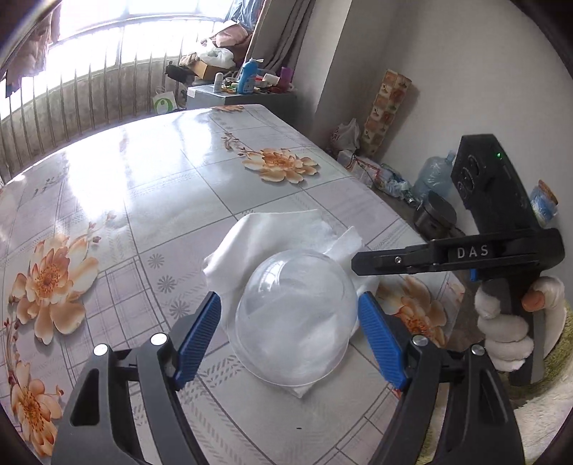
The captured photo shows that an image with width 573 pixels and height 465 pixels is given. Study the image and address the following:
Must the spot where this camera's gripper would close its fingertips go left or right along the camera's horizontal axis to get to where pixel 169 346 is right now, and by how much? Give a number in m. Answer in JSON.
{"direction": "left", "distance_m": 0.044}

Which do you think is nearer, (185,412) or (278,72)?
(185,412)

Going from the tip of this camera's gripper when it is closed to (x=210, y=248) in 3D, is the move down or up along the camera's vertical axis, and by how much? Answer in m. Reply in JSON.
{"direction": "up", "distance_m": 0.028}

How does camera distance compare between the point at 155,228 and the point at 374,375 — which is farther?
the point at 155,228

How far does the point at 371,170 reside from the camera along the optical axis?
4.295ft

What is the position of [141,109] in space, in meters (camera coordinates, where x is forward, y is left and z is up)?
(1.502, 1.399, 1.262)

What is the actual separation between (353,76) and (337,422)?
1.662 m

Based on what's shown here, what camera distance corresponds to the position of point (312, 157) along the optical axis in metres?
0.339

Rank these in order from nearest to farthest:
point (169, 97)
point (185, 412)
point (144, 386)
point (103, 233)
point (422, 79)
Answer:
1. point (144, 386)
2. point (185, 412)
3. point (103, 233)
4. point (422, 79)
5. point (169, 97)

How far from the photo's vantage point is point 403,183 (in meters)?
1.276

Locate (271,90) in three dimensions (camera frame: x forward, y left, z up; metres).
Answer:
(1.028, 0.087, 0.842)

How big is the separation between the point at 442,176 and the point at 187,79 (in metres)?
1.940

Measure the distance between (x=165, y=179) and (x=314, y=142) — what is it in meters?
1.388

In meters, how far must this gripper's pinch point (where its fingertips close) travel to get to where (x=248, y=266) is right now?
0.042

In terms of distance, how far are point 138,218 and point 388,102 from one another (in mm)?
1589

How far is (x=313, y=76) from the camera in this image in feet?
3.608

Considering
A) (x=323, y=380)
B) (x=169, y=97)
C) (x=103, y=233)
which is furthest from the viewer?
(x=169, y=97)

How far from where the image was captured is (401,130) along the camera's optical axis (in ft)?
4.509

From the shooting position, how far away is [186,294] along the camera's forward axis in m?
0.144

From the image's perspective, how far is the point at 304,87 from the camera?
1.189 metres

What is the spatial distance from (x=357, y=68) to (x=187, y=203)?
1.555 m

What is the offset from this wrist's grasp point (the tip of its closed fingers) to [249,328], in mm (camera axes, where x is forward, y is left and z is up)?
(1, 23, -22)

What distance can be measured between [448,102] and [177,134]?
5.480 ft

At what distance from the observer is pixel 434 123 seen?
115.3cm

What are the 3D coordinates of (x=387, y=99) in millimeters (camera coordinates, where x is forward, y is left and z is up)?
(1158, -686, 954)

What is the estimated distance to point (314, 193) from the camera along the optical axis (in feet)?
0.872

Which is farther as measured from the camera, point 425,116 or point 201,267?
point 425,116
